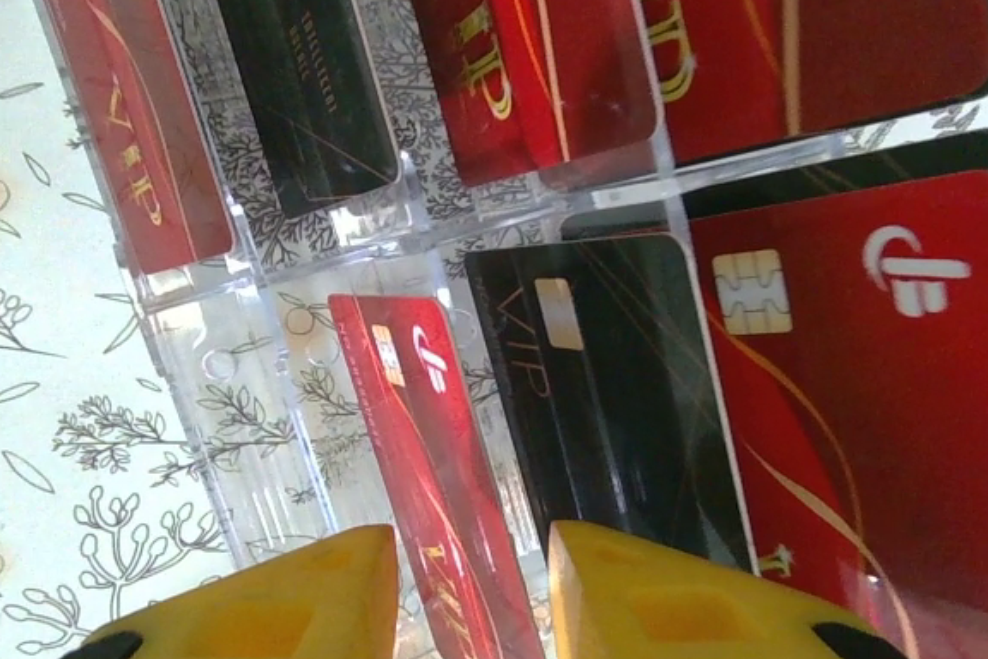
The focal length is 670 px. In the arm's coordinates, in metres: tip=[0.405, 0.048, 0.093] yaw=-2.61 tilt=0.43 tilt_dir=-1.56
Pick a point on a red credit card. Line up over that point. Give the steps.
Red credit card: at (398, 347)
Where the gripper would land: (451, 512)
Gap right in the picture: about -0.007 m
Gap up in the picture: about 0.027 m
Picture right, in the arm's axes = (cos(yaw), sin(yaw)) = (cos(-2.61), sin(-2.61)) = (-0.862, -0.507)
Picture up, in the arm's axes = (-sin(yaw), cos(yaw)) = (0.507, -0.862)
Move = gap right * picture right + gap up * picture up = -0.007 * (-0.862, -0.507) + 0.027 * (0.507, -0.862) = (0.020, -0.020) m
Target = tip + move = (0.405, 0.048) + (0.020, -0.020) = (0.425, 0.028) m
Distance to move = sqrt(0.020^2 + (-0.020)^2) = 0.028 m
Already lined up (within 0.02 m)? 0.028 >= 0.02, so no
